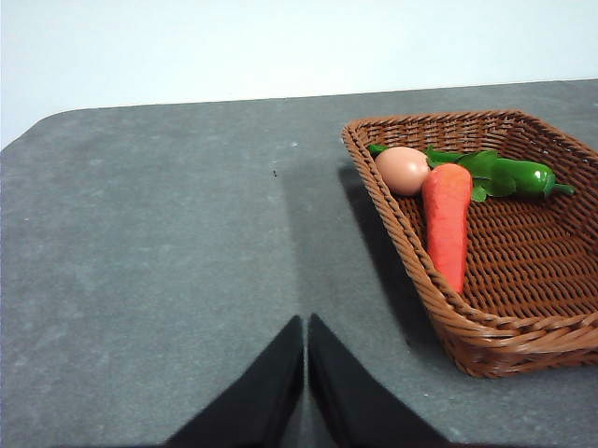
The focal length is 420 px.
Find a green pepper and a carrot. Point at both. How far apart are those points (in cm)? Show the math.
Green pepper: pixel (509, 176), depth ≈ 37.0 cm
Carrot: pixel (448, 225), depth ≈ 30.4 cm
Gap in the image plane ≈ 8.6 cm
Depth gap = 37.0 - 30.4 = 6.6 cm
Total distance = sqrt(gap in the image plane^2 + depth gap^2) = sqrt(8.6^2 + 6.6^2) = 10.8 cm
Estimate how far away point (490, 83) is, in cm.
74.8
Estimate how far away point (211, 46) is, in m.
0.66
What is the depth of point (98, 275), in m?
0.33
